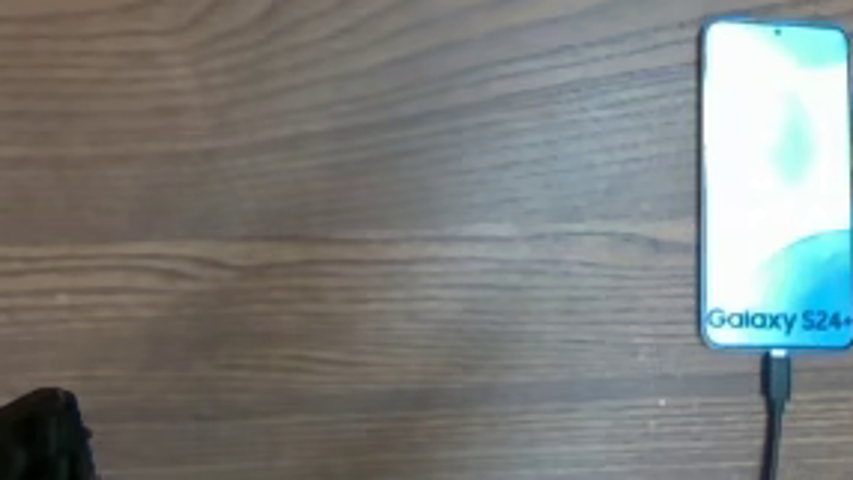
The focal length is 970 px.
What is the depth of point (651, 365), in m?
0.451
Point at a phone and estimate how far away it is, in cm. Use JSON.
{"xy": [779, 186], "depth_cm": 46.4}
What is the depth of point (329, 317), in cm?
43.6
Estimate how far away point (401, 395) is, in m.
0.434
